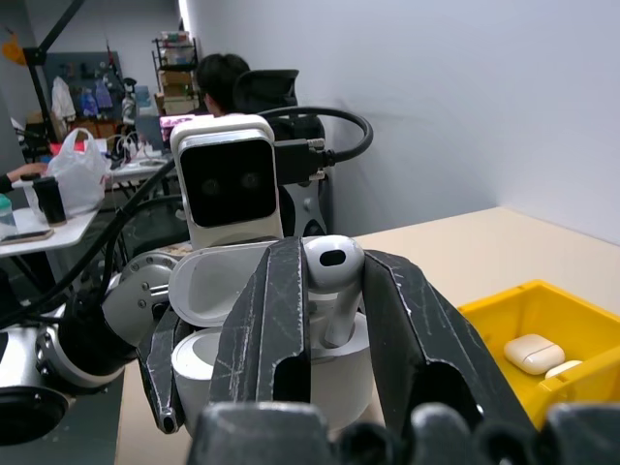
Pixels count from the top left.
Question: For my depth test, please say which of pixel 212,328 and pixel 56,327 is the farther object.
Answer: pixel 56,327

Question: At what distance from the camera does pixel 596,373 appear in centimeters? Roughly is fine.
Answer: 27

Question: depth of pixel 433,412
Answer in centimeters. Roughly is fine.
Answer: 5

